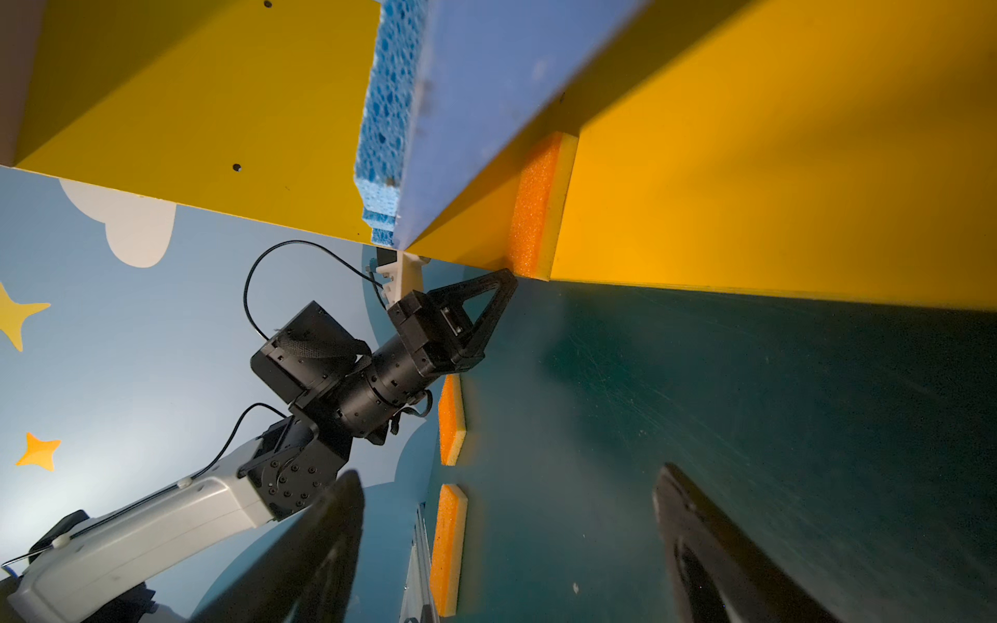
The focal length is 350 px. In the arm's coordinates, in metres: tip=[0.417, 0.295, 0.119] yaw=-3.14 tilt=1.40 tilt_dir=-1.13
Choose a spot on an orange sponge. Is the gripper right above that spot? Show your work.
Orange sponge: pixel (545, 178)
Going straight down, the gripper lands at: (768, 502)
Gap right in the picture ≈ -0.063 m
Gap up in the picture ≈ 0.233 m
Picture right, in the arm's axes = (cos(yaw), sin(yaw)) = (cos(-3.14), sin(-3.14)) = (-1.000, -0.002)
Picture up, in the arm's axes = (-sin(yaw), cos(yaw)) = (0.002, -1.000)
Move = gap right × picture right + gap up × picture up = -0.063 × (-1.000, -0.002) + 0.233 × (0.002, -1.000) = (0.063, -0.233) m
Goal = tip + move = (0.417, 0.295) + (0.063, -0.233) = (0.480, 0.062) m
Distance to move = √(0.063² + (-0.233)²) = 0.241 m
Lined up (within 0.02 m)? 0.241 ≥ 0.02, so no
